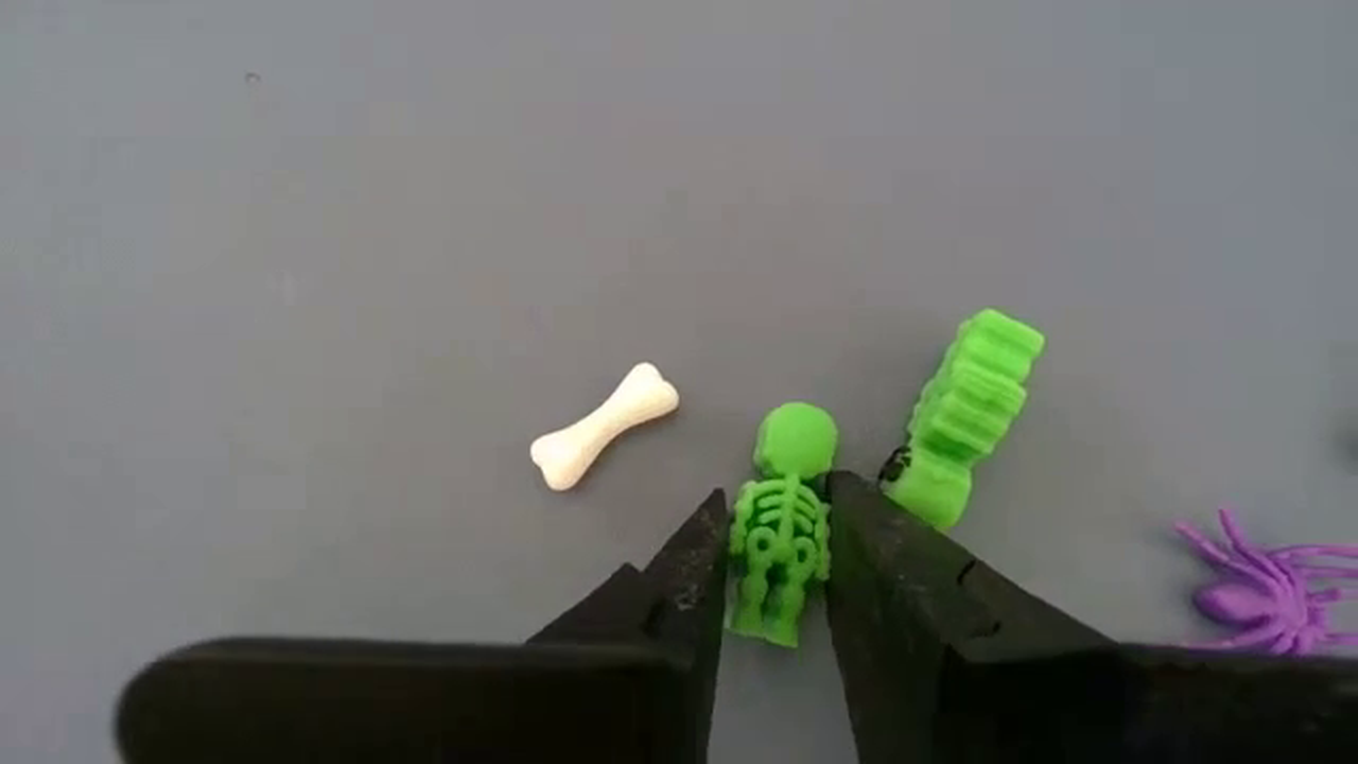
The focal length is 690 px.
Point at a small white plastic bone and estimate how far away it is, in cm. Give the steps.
Position in the image: (605, 427)
Opposite edges: (542, 472), (665, 378)
Span in the image = √((665 − 542)² + (472 − 378)²) = 155 px
True span ≈ 2.3 cm
Depth = focal length × true span / span in the image = 690 × 2.3 / 155 = 10.2 cm
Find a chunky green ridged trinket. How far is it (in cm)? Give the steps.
Position in the image: (966, 414)
Opposite edges: (922, 393), (1003, 439)
Span in the image = √((1003 − 922)² + (439 − 393)²) = 93 px
True span ≈ 1.3 cm
Depth = focal length × true span / span in the image = 690 × 1.3 / 93 = 9.6 cm
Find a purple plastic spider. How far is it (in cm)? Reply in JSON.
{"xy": [1272, 584], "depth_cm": 9.6}
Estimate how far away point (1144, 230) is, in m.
0.114
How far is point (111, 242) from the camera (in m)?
0.115
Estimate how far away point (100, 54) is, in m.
0.126
